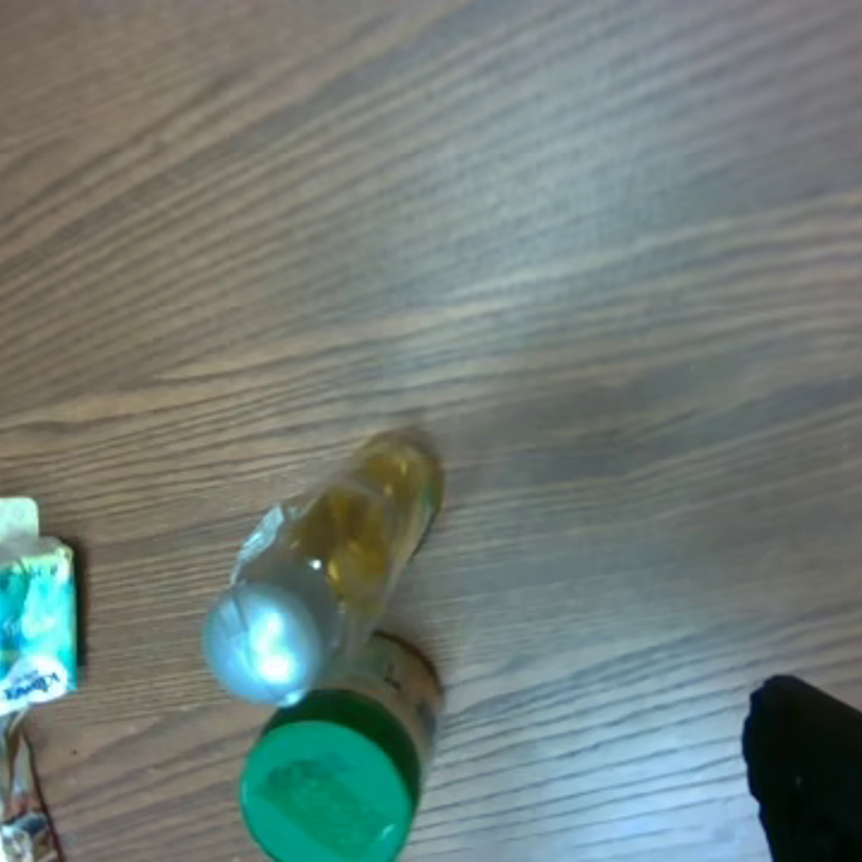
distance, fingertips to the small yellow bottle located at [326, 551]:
12 centimetres
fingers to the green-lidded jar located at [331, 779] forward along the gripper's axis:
13 centimetres
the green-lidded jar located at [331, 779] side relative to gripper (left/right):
left
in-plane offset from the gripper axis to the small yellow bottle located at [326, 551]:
1 centimetre left, then 5 centimetres down
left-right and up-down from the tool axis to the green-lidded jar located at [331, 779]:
2 centimetres left, 16 centimetres down
